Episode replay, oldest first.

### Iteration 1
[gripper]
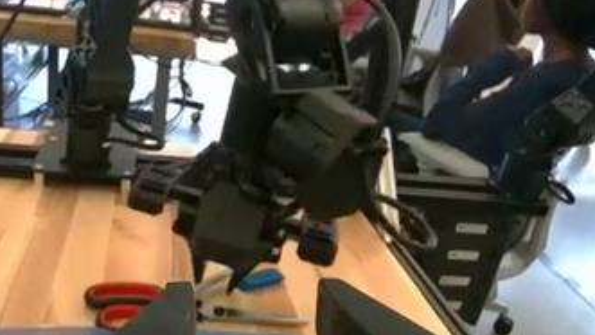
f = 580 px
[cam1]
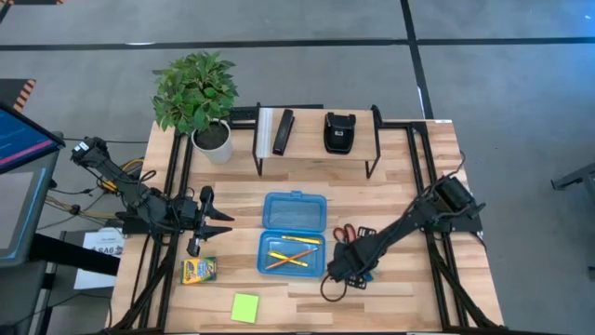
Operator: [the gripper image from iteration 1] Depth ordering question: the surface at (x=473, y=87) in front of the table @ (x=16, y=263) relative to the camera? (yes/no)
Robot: No
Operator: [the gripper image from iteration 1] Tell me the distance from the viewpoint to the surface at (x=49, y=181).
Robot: 27.4 in

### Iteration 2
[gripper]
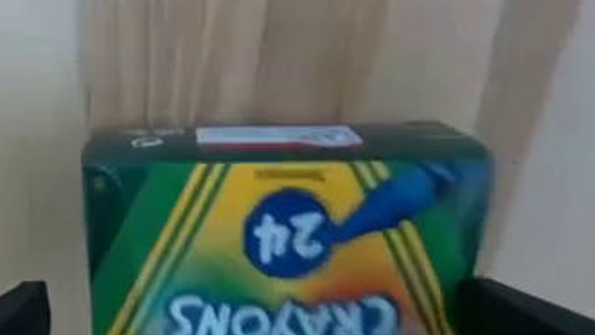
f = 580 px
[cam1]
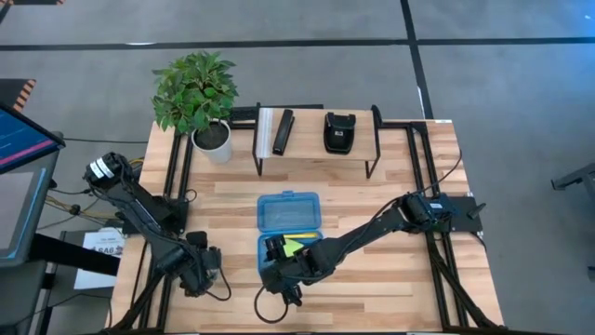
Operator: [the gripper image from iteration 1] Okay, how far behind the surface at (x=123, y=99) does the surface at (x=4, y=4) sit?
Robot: 48.5 in
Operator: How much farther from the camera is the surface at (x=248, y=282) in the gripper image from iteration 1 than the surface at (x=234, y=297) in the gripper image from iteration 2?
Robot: 18.1 in
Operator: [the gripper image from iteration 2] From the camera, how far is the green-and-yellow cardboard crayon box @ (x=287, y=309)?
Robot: 4.1 in
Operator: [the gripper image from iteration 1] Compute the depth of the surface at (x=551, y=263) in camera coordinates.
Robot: 111.4 in
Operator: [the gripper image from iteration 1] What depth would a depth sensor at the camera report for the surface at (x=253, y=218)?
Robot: 17.4 in
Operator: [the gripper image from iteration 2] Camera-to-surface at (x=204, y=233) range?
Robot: 3.9 in
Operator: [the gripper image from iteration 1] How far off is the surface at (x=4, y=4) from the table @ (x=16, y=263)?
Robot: 67.9 in
